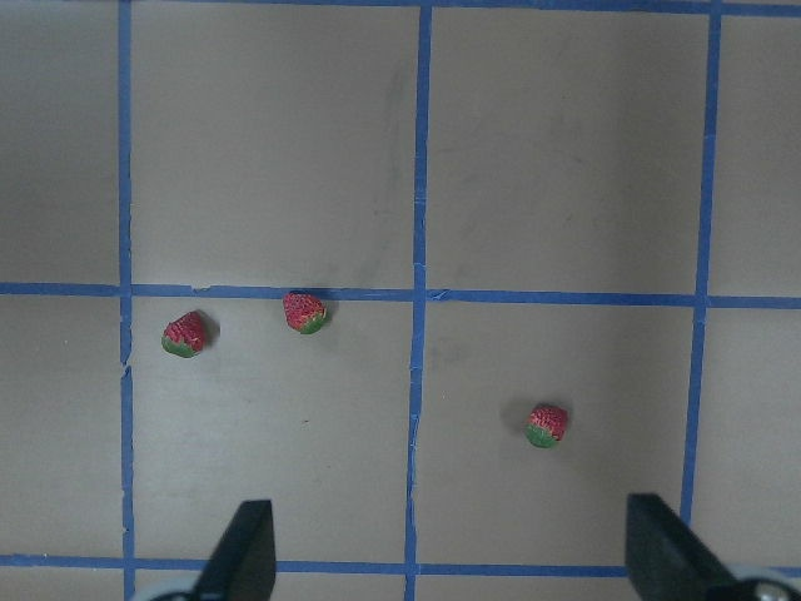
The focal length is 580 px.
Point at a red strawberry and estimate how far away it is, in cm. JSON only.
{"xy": [304, 309], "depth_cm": 45.7}
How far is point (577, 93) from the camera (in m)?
0.471
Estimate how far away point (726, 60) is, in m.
0.470
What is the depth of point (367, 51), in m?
0.467
